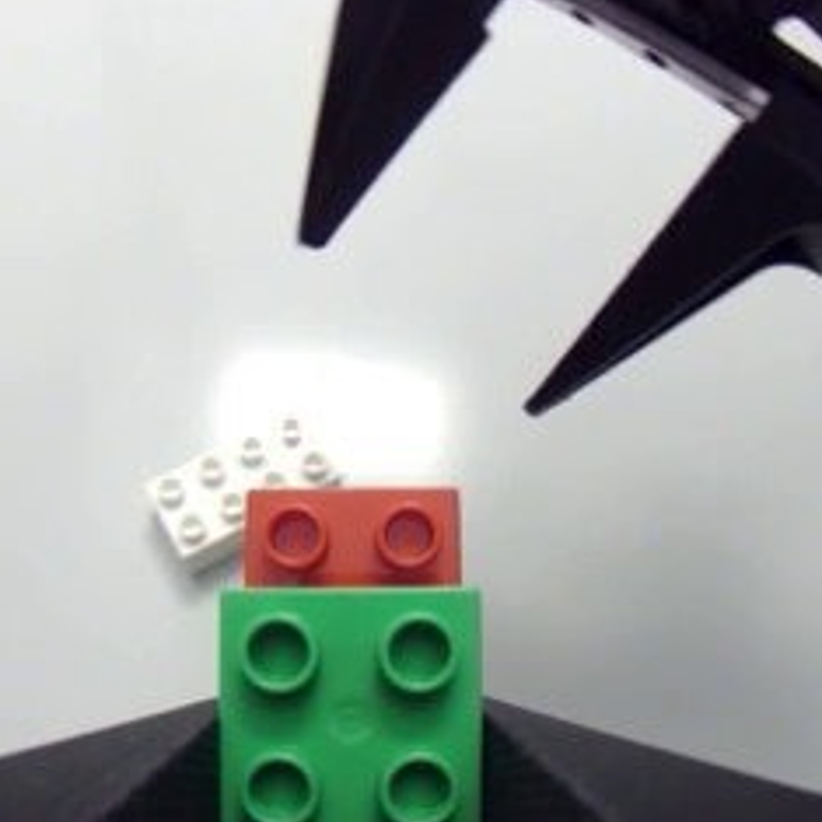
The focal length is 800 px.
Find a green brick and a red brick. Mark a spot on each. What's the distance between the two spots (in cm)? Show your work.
Green brick: at (351, 711), depth ≈ 9.6 cm
Red brick: at (355, 540), depth ≈ 11.8 cm
Offset in the image plane ≈ 2.0 cm
Depth offset = 11.8 − 9.6 = 2.2 cm
Straight-line distance = √(offset in the image plane² + depth offset²) = √(2.0² + 2.2²) = 3.0 cm
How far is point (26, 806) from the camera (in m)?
0.06
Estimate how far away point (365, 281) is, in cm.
34.0
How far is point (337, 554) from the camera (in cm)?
11.8
